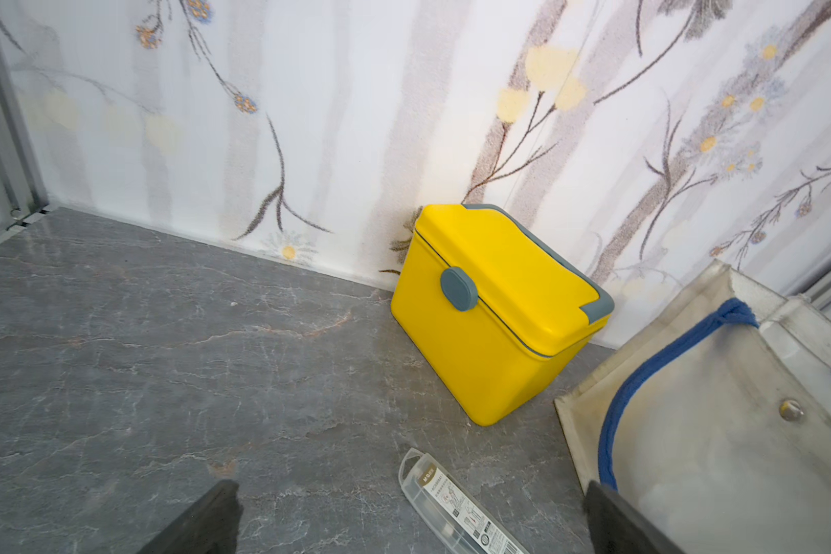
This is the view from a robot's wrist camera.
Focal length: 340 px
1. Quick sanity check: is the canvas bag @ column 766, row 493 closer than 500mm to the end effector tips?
yes
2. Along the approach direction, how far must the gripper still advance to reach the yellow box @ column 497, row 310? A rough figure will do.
22cm
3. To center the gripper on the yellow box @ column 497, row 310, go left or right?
right
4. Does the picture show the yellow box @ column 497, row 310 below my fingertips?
no
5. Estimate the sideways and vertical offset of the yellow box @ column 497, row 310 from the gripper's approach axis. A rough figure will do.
8cm to the right and 6cm down
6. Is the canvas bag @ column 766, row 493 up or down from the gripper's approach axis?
down
